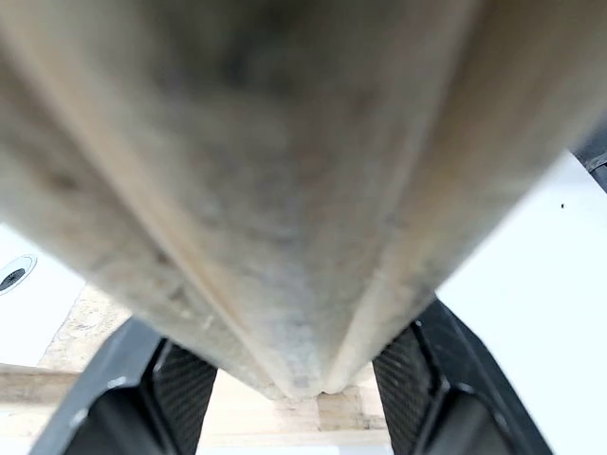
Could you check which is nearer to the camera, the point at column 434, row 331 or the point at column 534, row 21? The point at column 534, row 21, I think.
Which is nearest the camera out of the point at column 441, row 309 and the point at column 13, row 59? The closer one is the point at column 13, row 59.
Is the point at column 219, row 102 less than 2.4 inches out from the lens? yes
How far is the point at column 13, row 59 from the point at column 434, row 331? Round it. Estimated: 3 inches.
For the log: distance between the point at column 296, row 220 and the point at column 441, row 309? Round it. Looks like 2 inches.
